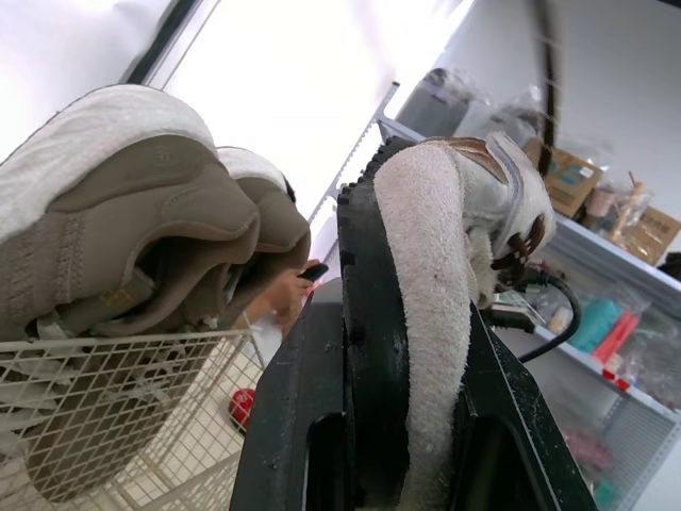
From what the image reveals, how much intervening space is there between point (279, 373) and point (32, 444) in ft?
0.820

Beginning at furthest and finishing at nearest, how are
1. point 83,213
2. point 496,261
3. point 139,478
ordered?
1. point 139,478
2. point 83,213
3. point 496,261

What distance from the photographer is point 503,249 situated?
11.5 centimetres

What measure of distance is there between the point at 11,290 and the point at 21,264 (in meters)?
0.012

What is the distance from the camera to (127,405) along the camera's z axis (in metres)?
0.289

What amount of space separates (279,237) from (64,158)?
0.405 ft

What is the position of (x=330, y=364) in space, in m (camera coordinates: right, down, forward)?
(-0.002, 0.016, 0.061)

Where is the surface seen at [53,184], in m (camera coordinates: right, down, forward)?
(-0.138, -0.034, 0.197)

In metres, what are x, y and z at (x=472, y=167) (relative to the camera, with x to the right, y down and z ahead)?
(0.030, -0.020, 0.096)

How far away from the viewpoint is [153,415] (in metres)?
0.314

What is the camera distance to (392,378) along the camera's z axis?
5.9cm

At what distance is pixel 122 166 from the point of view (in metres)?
0.203

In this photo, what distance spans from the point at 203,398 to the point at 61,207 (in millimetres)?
229

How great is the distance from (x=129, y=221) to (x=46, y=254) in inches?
1.47

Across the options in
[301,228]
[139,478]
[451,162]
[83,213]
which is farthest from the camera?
[139,478]

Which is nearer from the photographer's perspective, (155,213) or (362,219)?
(362,219)

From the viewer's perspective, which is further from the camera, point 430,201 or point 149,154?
point 149,154

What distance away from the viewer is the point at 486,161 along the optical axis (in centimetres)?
10.4

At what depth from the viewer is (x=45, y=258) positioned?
182mm

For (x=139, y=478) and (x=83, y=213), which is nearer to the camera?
(x=83, y=213)

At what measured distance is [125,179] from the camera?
200 mm

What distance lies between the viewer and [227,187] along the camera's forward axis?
8.69 inches

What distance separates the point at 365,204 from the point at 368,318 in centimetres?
2.8
